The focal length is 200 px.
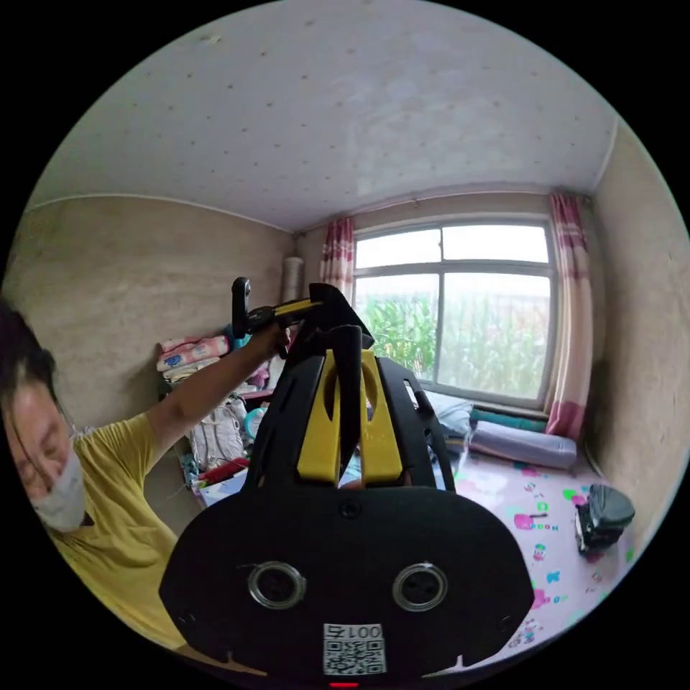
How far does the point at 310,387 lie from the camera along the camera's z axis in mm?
90

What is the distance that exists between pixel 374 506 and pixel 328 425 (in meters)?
0.035

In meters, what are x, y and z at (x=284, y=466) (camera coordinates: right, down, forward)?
(-0.021, 0.038, 0.059)

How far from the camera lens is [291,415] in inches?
3.02

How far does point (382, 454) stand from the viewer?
2.51 inches

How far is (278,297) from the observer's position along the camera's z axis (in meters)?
2.937

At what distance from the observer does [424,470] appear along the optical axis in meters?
0.058

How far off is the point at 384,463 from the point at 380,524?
22 mm

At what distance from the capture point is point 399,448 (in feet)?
0.216

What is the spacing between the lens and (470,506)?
0.041 meters

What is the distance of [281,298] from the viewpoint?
9.659 feet

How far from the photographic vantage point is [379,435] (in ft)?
0.230

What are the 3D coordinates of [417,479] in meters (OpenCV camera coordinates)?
(0.023, 0.041, 0.055)

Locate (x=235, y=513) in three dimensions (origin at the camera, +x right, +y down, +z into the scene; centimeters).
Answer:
(-3.1, 4.4, 4.0)

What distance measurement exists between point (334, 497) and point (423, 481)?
0.096 feet

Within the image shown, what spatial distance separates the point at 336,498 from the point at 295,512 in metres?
0.012

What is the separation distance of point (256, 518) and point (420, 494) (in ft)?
0.148
